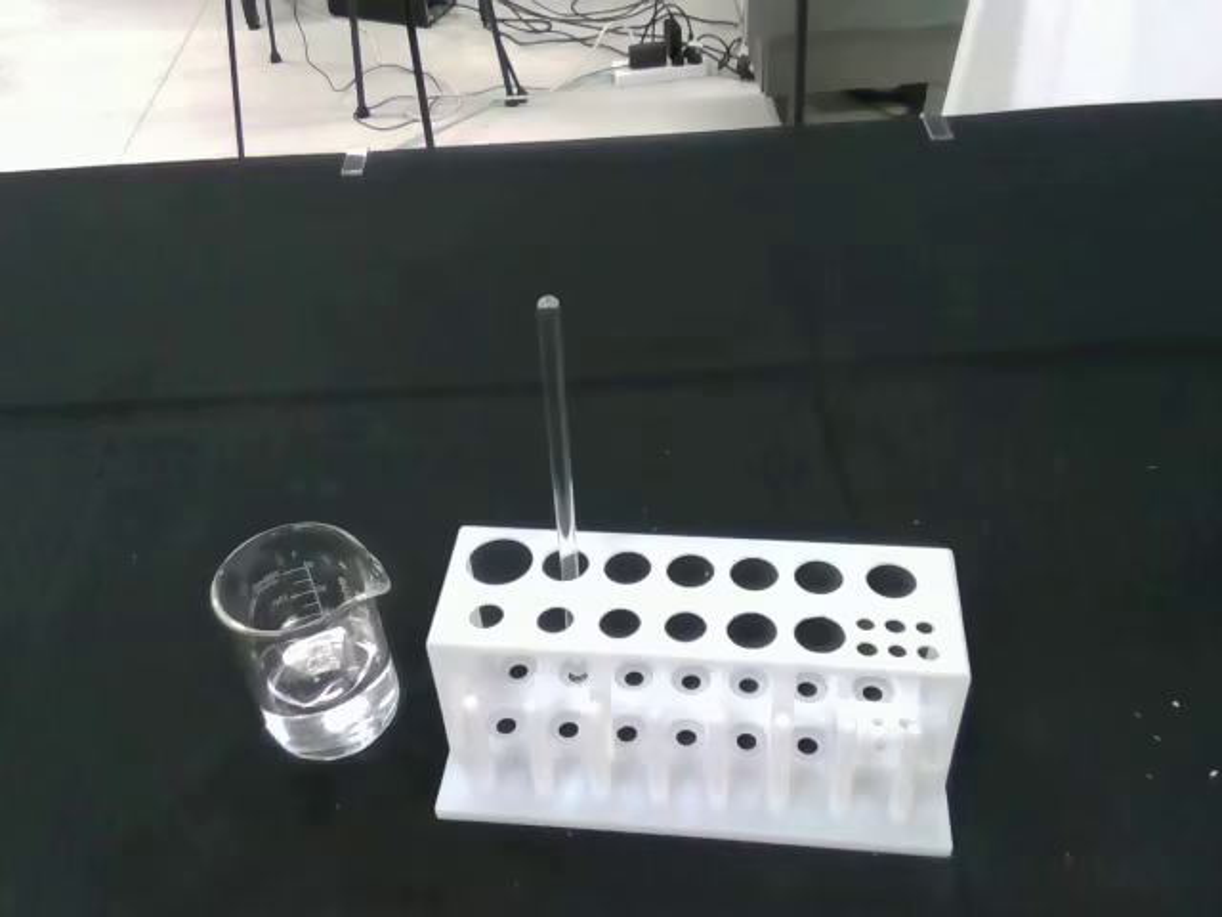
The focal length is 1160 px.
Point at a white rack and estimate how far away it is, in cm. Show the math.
Location: (695, 696)
Edge pixels: (431, 662), (966, 704)
Apparent size = sqrt((966 - 431)**2 + (704 - 662)**2) = 537 px
True size ~ 22.7 cm
Depth = focal length * true size / apparent size = 1160 * 22.7 / 537 = 49.0 cm
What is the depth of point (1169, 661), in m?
0.583
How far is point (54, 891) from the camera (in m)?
0.518
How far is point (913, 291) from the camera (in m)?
0.824
